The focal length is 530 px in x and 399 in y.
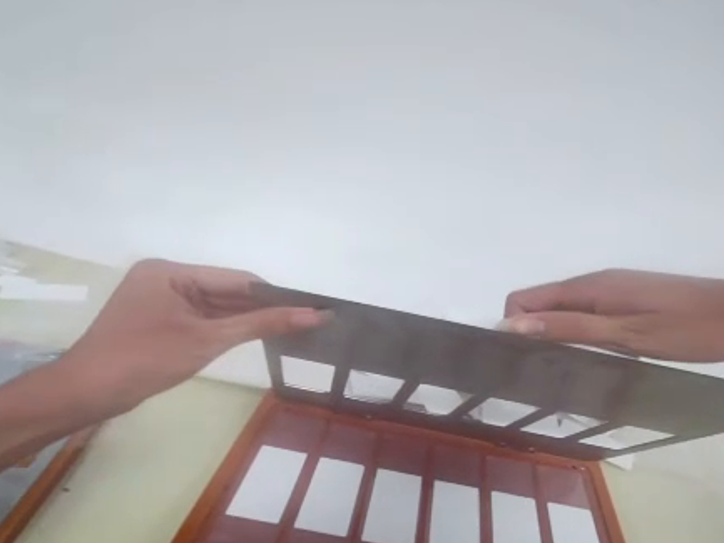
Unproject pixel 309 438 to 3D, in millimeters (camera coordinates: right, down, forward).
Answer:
(-43, 177, 402)

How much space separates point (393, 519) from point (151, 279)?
26.5 cm

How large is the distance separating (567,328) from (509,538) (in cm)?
23.7

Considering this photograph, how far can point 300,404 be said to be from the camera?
1.433ft

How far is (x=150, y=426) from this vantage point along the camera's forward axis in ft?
1.332

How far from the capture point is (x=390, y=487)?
0.363 metres

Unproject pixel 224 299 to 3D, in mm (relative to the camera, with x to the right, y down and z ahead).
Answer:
(-73, 21, 282)

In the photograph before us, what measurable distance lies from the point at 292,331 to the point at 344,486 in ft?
0.659

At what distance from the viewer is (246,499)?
332 mm

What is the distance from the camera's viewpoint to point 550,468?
1.359 ft

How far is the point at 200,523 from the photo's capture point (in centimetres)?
30.8

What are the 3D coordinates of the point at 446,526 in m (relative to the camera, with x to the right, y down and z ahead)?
(0.059, 0.238, 0.335)

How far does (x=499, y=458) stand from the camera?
0.416m

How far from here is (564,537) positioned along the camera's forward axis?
1.114 feet

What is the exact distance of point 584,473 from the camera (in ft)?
1.352
